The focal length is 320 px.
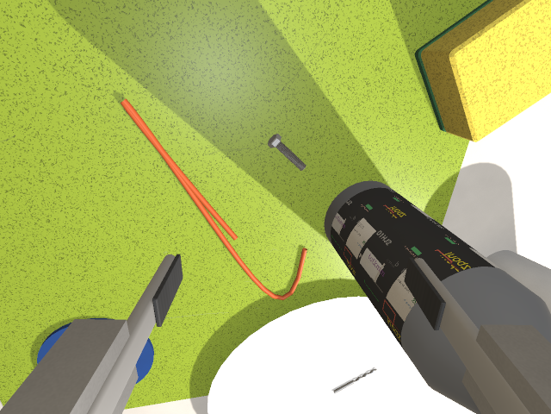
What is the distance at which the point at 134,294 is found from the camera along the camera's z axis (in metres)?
0.26

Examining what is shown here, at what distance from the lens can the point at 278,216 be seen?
261 millimetres

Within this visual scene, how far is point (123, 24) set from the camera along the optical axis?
183 millimetres

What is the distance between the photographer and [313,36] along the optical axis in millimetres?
207

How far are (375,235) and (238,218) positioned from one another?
0.10m

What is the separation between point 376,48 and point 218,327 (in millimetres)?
263

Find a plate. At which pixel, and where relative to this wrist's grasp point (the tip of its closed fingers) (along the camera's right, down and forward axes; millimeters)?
(317,365), offset (37, 143, 202)

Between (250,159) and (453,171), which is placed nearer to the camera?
(250,159)

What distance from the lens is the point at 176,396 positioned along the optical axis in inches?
12.90

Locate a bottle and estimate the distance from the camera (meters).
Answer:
(380, 266), 0.194 meters

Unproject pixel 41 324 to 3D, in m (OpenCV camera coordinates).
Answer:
(-0.186, 0.094, 0.257)

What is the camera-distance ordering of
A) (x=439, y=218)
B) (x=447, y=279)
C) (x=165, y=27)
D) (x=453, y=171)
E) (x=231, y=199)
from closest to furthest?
1. (x=447, y=279)
2. (x=165, y=27)
3. (x=231, y=199)
4. (x=453, y=171)
5. (x=439, y=218)

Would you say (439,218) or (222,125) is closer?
(222,125)

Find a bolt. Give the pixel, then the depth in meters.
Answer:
(285, 151), 0.229 meters

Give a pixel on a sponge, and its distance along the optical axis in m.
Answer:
[488, 66], 0.202 m

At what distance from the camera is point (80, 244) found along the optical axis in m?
0.23

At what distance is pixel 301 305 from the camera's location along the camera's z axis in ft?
1.02

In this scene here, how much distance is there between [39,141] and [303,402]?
0.36 m

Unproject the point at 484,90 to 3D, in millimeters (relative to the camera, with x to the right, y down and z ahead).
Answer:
(135, -75, 208)

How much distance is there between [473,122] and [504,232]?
0.17m

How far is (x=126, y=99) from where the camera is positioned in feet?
0.65
